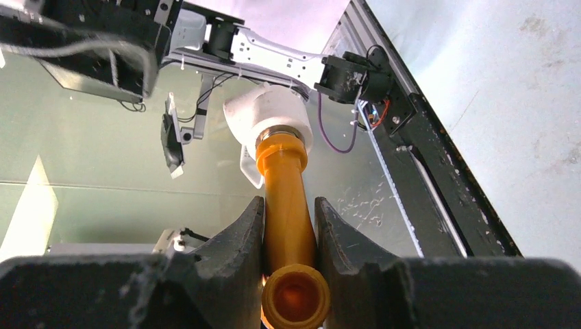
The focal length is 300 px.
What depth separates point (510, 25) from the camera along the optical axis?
15.52 inches

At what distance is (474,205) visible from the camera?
41.0 cm

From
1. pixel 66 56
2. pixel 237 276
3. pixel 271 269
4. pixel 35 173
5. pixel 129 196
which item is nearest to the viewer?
pixel 237 276

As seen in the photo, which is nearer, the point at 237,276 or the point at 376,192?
the point at 237,276

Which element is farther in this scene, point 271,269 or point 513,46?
point 513,46

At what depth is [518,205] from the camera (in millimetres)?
362

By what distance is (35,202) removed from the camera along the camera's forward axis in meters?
1.486

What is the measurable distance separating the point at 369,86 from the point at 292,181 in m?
0.471

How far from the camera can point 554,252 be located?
0.326 metres

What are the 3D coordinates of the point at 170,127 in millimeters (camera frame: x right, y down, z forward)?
(-293, -91, 707)

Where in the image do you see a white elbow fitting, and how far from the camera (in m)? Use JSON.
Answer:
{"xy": [268, 116], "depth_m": 0.159}

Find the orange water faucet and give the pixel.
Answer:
(288, 196)

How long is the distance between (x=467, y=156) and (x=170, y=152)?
2.000ft

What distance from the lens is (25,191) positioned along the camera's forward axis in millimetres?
1426

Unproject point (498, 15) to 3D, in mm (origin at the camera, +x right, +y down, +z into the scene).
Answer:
(290, -211, 411)

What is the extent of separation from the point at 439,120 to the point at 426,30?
17.0cm

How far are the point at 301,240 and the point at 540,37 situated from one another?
0.434 meters

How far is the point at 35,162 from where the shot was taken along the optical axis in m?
1.334

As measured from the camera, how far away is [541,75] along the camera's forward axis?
0.355 meters
